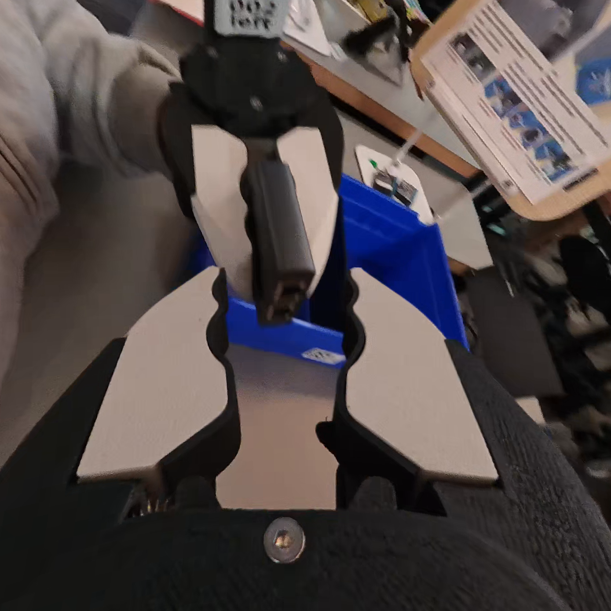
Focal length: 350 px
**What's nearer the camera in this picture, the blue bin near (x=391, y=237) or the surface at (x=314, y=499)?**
surface at (x=314, y=499)

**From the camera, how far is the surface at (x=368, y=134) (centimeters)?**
72.7

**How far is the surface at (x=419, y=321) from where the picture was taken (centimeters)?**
10.1

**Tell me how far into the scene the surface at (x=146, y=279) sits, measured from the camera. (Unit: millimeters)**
342

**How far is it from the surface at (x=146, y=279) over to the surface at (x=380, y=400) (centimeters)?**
32.0

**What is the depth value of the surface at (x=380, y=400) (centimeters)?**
7.7

